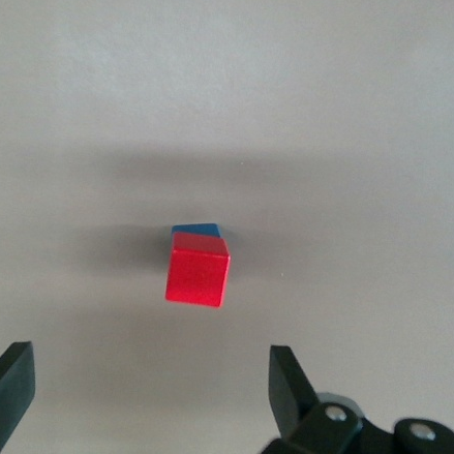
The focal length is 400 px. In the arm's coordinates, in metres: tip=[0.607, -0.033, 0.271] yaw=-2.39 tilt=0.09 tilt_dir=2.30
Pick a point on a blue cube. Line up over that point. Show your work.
Blue cube: pixel (194, 230)
Going straight down, the gripper lands at: (169, 211)
Gap right in the image ≈ 0.026 m
Gap up in the image ≈ -0.018 m
Image right, in the arm's axes = (cos(yaw), sin(yaw)) = (cos(-2.39), sin(-2.39)) = (-0.731, -0.683)
Image up, in the arm's axes = (-sin(yaw), cos(yaw)) = (0.683, -0.731)
Move = gap right × image right + gap up × image up = 0.026 × (-0.731, -0.683) + (-0.018) × (0.683, -0.731) = (-0.031, -0.005) m
Target = tip + move = (0.607, -0.033) + (-0.031, -0.005) = (0.576, -0.038) m
Length of the move = √((-0.031)² + (-0.005)²) = 0.031 m
Lined up before moving (within 0.02 m)? 0.031 ≥ 0.02, so no
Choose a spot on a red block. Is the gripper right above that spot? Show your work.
Red block: pixel (197, 274)
Going straight down, the gripper lands at: (169, 211)
Gap right in the image ≈ 0.025 m
Gap up in the image ≈ -0.035 m
Image right, in the arm's axes = (cos(yaw), sin(yaw)) = (cos(-2.39), sin(-2.39)) = (-0.731, -0.683)
Image up, in the arm's axes = (-sin(yaw), cos(yaw)) = (0.683, -0.731)
Move = gap right × image right + gap up × image up = 0.025 × (-0.731, -0.683) + (-0.035) × (0.683, -0.731) = (-0.042, 0.009) m
Target = tip + move = (0.607, -0.033) + (-0.042, 0.009) = (0.565, -0.024) m
Length of the move = √((-0.042)² + 0.009²) = 0.043 m
Lined up (within 0.02 m)? 0.043 ≥ 0.02, so no
